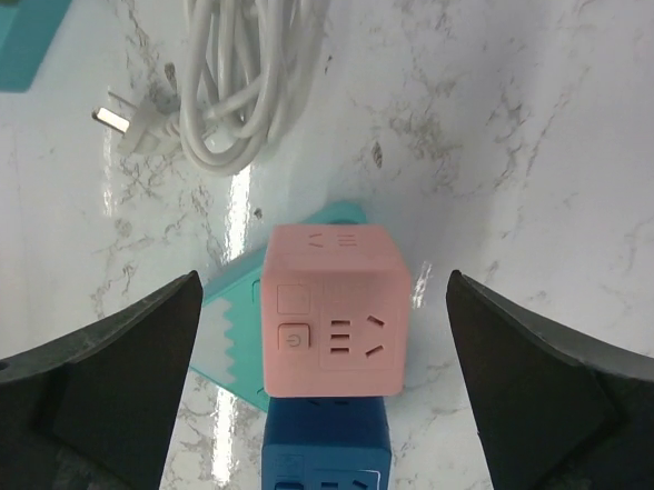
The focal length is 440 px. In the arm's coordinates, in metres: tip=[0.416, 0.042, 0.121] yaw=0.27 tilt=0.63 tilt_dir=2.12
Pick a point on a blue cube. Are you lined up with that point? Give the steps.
Blue cube: at (324, 442)
Spot straight below the gripper: (336, 258)
Offset right in the picture ≈ -0.005 m
Offset up in the picture ≈ -0.086 m
Picture right, in the arm's axes = (cos(yaw), sin(yaw)) = (cos(0.27), sin(0.27)) = (0.964, 0.267)
Picture up, in the arm's axes = (-sin(yaw), cos(yaw)) = (-0.267, 0.964)
Move = offset right × picture right + offset up × picture up = -0.005 × (0.964, 0.267) + (-0.086) × (-0.267, 0.964) = (0.018, -0.084) m
Target = tip + move = (0.416, 0.042) + (0.018, -0.084) = (0.434, -0.042) m
Distance to move = √(0.018² + (-0.084)²) = 0.086 m
Lined up (within 0.02 m)? 0.086 ≥ 0.02, so no
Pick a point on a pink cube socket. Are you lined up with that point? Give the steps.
Pink cube socket: at (336, 283)
Spot straight below the gripper: (336, 258)
Offset right in the picture ≈ 0.001 m
Offset up in the picture ≈ -0.008 m
Picture right, in the arm's axes = (cos(yaw), sin(yaw)) = (cos(0.27), sin(0.27)) = (0.964, 0.267)
Picture up, in the arm's axes = (-sin(yaw), cos(yaw)) = (-0.267, 0.964)
Move = offset right × picture right + offset up × picture up = 0.001 × (0.964, 0.267) + (-0.008) × (-0.267, 0.964) = (0.003, -0.007) m
Target = tip + move = (0.416, 0.042) + (0.003, -0.007) = (0.419, 0.035) m
Distance to move = √(0.003² + (-0.007)²) = 0.008 m
Lined up (within 0.02 m)? 0.008 < 0.02, so yes
